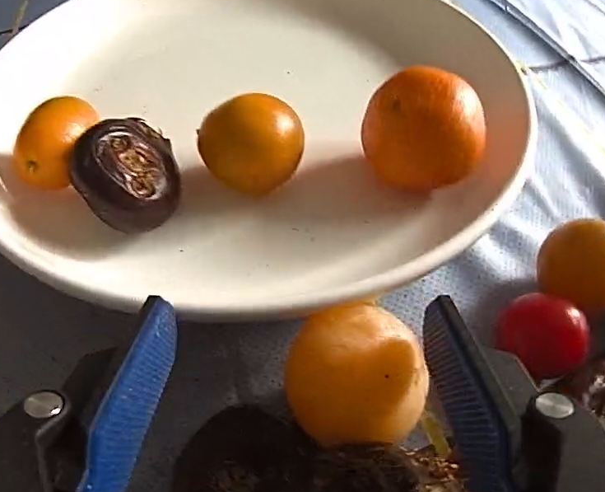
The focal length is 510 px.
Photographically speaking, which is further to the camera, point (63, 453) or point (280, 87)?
point (280, 87)

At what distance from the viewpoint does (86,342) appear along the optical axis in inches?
6.39

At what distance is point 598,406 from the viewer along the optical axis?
130mm

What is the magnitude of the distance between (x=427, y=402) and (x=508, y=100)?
131 mm

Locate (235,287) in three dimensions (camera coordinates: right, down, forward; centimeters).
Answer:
(-2.1, 1.3, 16.0)

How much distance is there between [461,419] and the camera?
0.304ft

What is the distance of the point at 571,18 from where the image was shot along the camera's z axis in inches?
12.77

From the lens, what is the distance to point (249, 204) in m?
0.19

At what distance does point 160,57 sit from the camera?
0.25m

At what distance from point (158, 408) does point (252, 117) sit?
0.10 m

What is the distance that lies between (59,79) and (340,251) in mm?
171

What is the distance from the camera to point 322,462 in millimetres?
107

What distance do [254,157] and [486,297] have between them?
0.10 m

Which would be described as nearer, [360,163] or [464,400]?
[464,400]

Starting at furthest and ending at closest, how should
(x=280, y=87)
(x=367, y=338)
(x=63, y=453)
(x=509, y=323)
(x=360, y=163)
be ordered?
(x=280, y=87)
(x=360, y=163)
(x=509, y=323)
(x=367, y=338)
(x=63, y=453)

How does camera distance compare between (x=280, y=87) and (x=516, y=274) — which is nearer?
(x=516, y=274)

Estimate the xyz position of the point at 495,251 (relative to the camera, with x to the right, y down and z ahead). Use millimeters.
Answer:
(76, 4, 190)

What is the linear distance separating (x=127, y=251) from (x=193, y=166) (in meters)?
0.05

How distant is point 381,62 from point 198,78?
0.10 metres

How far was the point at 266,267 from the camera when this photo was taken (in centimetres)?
17.0

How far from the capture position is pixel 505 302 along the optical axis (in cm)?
17.6

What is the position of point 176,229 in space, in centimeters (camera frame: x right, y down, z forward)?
(-4.6, -0.5, 18.1)

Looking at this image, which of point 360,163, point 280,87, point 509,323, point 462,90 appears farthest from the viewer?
point 280,87
